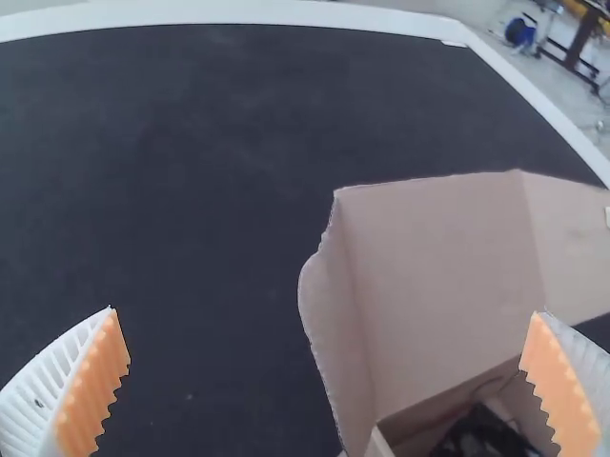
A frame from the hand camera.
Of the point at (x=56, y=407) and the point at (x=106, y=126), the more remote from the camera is the point at (x=106, y=126).
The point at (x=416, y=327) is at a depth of 29.2 cm.
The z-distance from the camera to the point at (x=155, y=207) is 46.4 cm.
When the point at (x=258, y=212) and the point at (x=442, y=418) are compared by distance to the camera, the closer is the point at (x=442, y=418).
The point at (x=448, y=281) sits 30.5 cm from the camera.
